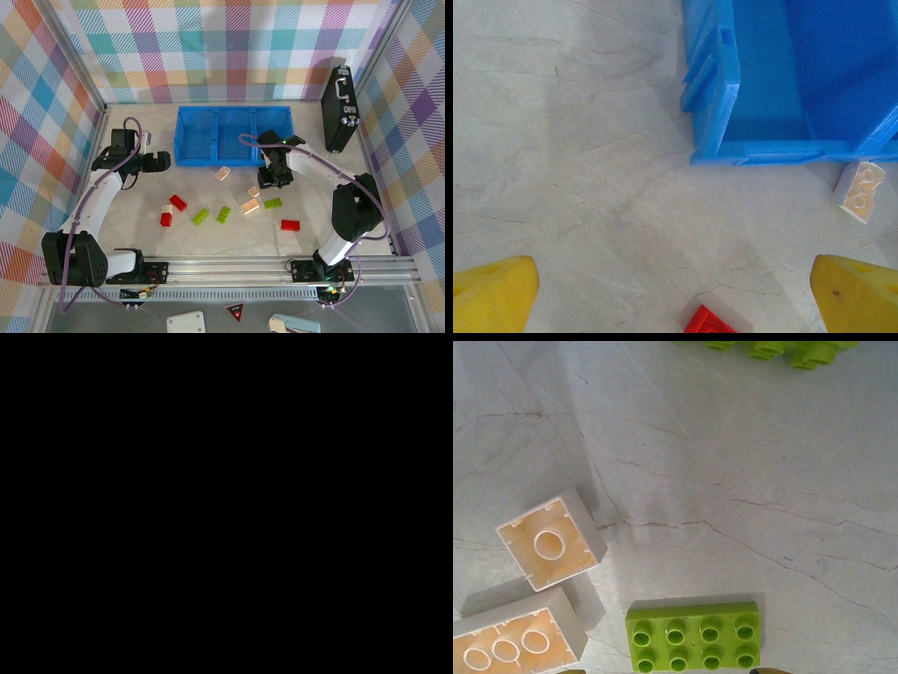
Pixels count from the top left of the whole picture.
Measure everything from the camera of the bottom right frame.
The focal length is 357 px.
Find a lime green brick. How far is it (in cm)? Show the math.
Position in the image: (694, 636)
Edge pixels: (693, 605), (696, 669)
Span in pixels = sqrt((696 - 693)^2 + (669 - 605)^2) = 64 px
Physical span ≈ 3.2 cm
Distance from the camera = focal length * physical span / span in pixels = 357 * 3.2 / 64 = 17.9 cm
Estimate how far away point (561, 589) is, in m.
0.17
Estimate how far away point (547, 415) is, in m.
0.15
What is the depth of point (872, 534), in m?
0.16
